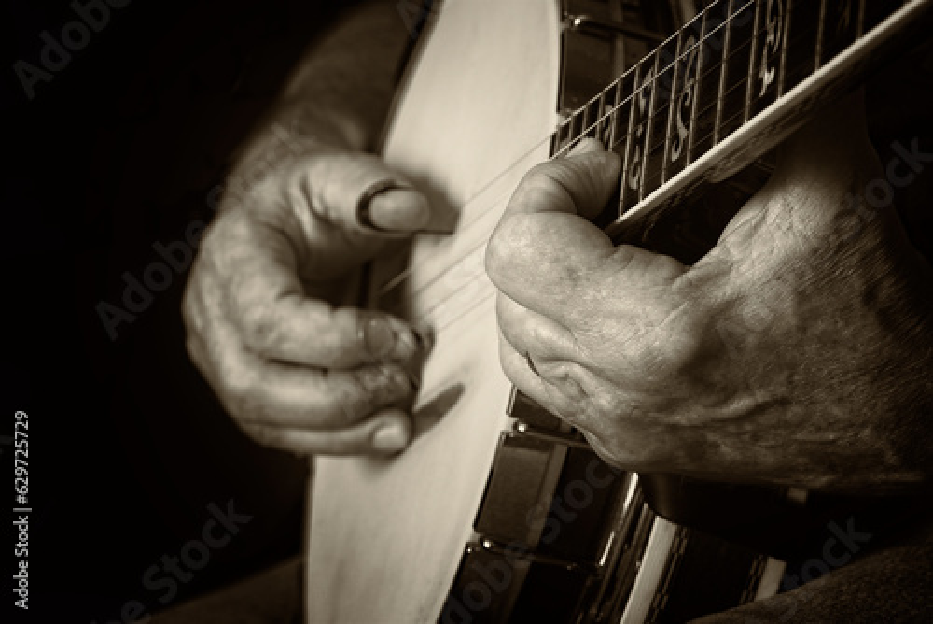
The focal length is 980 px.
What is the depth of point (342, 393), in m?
0.420
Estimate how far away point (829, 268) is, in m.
0.282
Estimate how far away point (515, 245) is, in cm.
29.4
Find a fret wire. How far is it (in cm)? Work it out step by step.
Position in the image: (672, 107)
Opposite edges: (663, 182), (682, 30)
Size in the image = sqrt((682 - 663)^2 + (182 - 30)^2) = 153 px
Real size: about 4.5 cm
Distance from the camera = focal length * real size / size in the image = 980 * 4.5 / 153 = 28.8 cm
